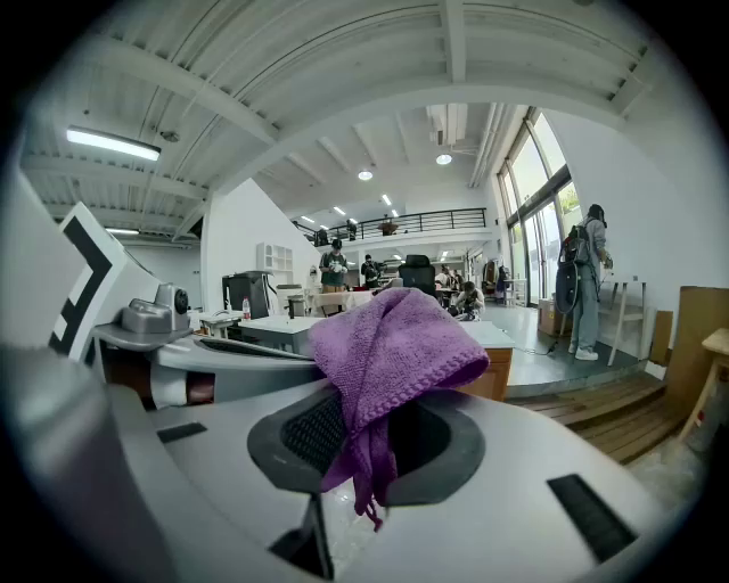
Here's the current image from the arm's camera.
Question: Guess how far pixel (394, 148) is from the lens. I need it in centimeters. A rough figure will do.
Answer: 473 centimeters

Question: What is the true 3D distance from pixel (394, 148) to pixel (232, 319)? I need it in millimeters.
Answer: 6491 millimeters

